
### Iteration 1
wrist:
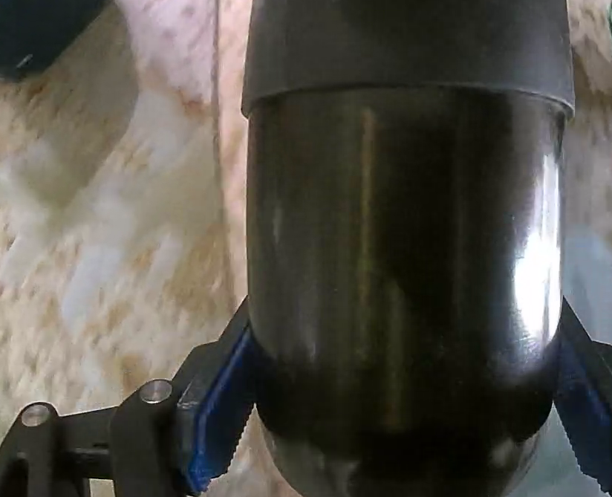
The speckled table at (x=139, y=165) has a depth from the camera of 13.5 cm.
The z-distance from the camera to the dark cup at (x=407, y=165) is 6.8 cm.

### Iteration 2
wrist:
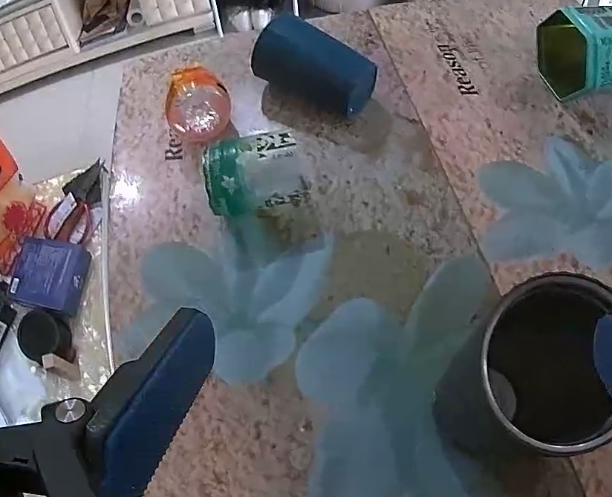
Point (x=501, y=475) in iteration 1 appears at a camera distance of 8.1 cm.
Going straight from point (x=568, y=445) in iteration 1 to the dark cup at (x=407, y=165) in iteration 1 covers 14.9 cm.
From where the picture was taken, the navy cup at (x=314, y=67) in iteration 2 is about 41.5 cm away.
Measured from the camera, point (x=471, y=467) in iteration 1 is 7.8 cm away.
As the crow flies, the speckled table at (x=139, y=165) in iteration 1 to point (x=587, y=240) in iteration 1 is 15.6 cm.
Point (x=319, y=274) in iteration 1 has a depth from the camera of 7.8 cm.
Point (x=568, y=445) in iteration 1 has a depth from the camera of 14.8 cm.
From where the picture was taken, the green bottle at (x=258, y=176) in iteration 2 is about 36.5 cm away.
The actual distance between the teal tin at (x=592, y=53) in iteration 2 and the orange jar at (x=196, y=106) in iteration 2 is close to 39.8 cm.
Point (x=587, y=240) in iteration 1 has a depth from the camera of 14.4 cm.
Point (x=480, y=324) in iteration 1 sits 7.2 cm from the camera.
